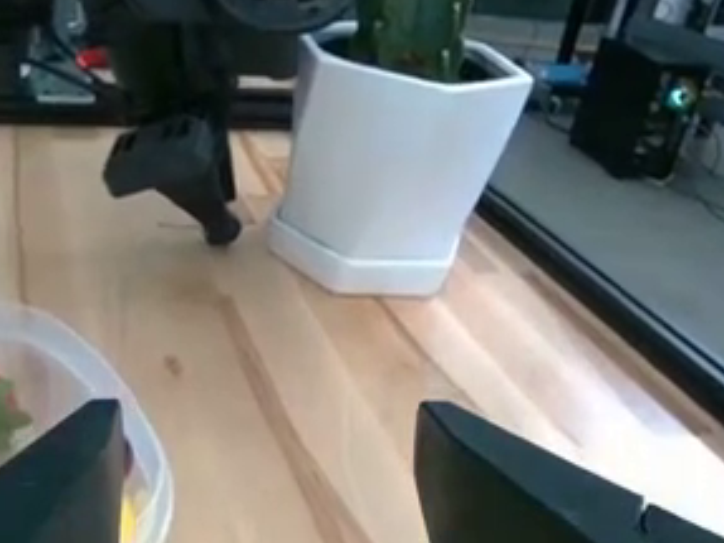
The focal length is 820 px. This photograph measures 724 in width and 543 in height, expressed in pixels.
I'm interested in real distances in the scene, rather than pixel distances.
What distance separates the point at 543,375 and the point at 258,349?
15.0 cm

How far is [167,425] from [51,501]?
0.972ft

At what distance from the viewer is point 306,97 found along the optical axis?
0.46m

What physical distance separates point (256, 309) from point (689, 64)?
3.17 m

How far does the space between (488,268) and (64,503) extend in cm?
49.2

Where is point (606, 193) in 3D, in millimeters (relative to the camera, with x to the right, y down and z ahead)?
(863, -280, 3179)

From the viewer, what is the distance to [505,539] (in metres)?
0.09

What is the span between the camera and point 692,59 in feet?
10.85

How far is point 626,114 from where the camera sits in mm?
3382

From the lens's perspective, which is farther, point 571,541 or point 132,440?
point 132,440

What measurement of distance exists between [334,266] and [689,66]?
3.12 meters

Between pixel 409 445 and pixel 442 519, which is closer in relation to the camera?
pixel 442 519

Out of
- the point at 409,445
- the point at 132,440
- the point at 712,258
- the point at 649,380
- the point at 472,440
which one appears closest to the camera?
the point at 472,440

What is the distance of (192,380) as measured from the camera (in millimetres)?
389

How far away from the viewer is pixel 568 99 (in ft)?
12.60

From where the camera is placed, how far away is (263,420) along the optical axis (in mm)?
374

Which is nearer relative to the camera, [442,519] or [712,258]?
[442,519]

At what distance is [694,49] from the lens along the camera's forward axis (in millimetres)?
3363

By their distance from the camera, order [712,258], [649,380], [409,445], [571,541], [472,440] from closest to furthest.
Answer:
[571,541] < [472,440] < [409,445] < [649,380] < [712,258]

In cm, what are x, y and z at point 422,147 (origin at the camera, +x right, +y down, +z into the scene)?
(3.0, -6.5, 44.9)

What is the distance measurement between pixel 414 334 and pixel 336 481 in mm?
131

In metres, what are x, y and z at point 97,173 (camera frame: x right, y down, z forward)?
(-0.191, -0.071, 0.573)

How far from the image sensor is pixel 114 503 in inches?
3.43
